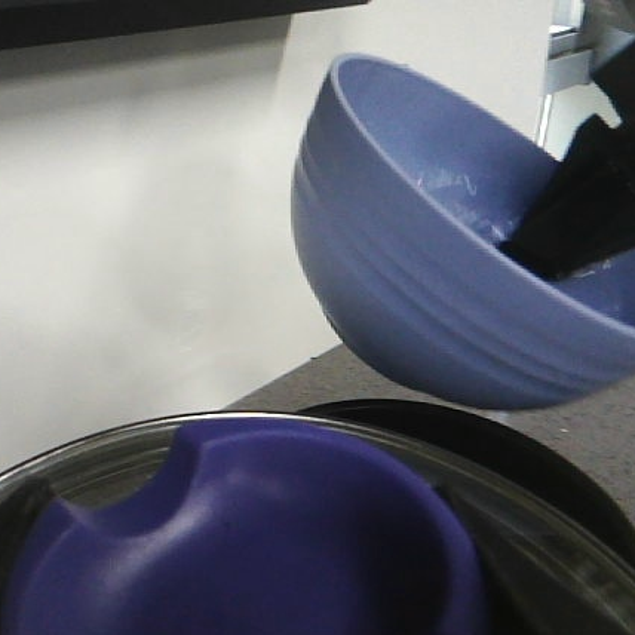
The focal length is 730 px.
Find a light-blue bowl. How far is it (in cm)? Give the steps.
Location: (422, 270)
Edges: (300, 153), (630, 373)
Apparent span = sqrt((630 - 300)**2 + (373 - 153)**2) = 397 px
Actual span ~ 12.7 cm
Distance = focal length * actual span / apparent span = 730 * 12.7 / 397 = 23.4 cm
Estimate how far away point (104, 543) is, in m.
0.091
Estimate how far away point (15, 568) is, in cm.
8.9
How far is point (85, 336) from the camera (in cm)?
47.9
